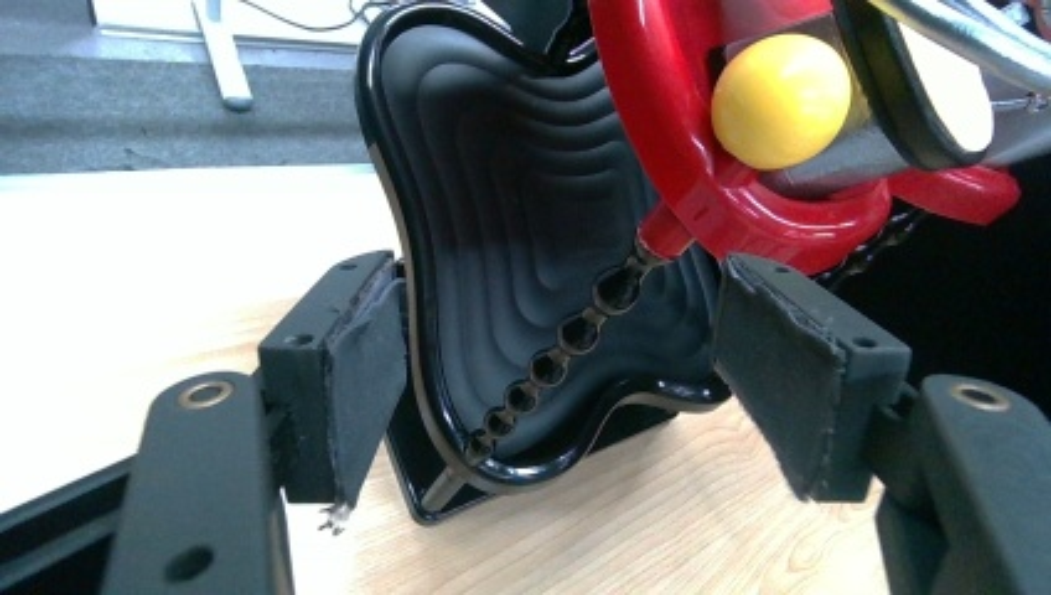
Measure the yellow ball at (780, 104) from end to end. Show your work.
Physical size ≈ 3.1 cm
Endpoints: (780, 35), (780, 167)
Size in the image = 167 − 35 = 132 px
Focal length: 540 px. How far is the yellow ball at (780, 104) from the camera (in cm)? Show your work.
Depth = focal length × physical size ÷ size in the image = 540 × 3.1 ÷ 132 = 12.7 cm
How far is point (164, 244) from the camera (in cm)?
40.5
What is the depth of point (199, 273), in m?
0.403
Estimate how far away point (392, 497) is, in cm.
36.8
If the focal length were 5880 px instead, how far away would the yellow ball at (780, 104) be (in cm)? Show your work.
Depth = focal length × physical size ÷ size in the image = 5880 × 3.1 ÷ 132 = 138.1 cm
